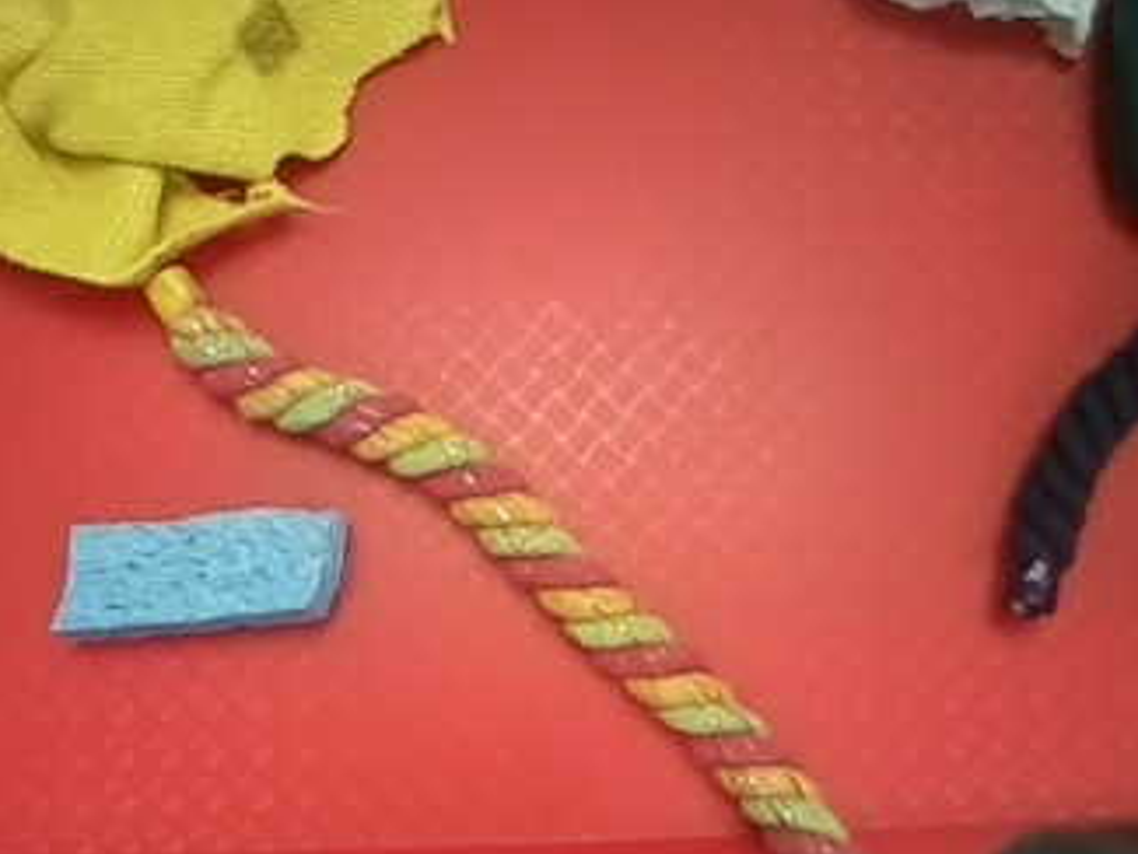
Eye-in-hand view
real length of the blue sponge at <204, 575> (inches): 2.7
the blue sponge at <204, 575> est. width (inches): 1.1
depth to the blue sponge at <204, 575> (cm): 27.1
